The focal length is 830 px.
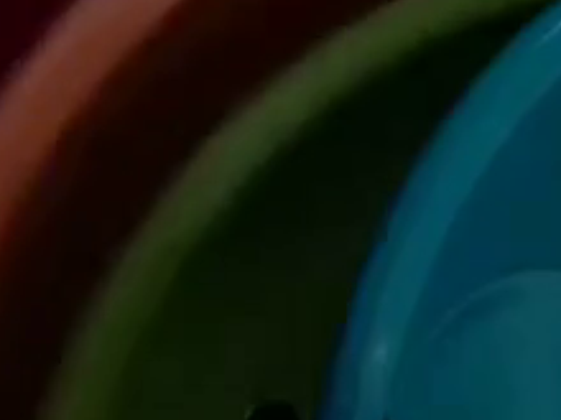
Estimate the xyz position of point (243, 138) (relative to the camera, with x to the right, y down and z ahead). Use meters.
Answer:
(-0.005, -0.010, 0.117)

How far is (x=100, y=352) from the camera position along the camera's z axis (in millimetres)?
110

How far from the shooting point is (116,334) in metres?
0.11

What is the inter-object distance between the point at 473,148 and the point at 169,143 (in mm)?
39

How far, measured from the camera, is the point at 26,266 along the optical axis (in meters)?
0.10

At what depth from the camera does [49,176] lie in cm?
10.1

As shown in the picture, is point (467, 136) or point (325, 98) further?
point (325, 98)

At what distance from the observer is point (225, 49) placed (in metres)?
0.11

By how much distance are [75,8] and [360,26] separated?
4.1 cm

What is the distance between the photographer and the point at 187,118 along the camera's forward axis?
11.1 cm

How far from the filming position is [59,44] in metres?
0.10

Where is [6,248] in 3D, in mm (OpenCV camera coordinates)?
(-34, 5, 100)

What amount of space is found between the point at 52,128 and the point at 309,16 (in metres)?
0.04

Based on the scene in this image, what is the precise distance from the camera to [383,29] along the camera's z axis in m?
0.12

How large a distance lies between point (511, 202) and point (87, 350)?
64mm

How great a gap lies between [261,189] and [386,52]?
2.6cm

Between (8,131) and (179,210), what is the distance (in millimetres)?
26

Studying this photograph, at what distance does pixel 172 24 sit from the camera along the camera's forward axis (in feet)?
0.34

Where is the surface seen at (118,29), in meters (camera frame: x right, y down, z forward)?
(-0.020, -0.022, 0.101)
